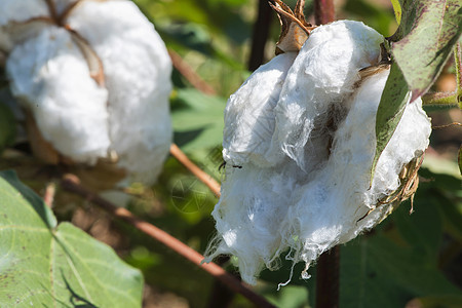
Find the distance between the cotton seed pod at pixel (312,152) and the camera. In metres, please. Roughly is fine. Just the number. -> 0.27
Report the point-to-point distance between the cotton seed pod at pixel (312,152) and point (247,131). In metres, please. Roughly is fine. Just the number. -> 0.02
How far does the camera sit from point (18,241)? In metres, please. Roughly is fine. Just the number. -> 0.32
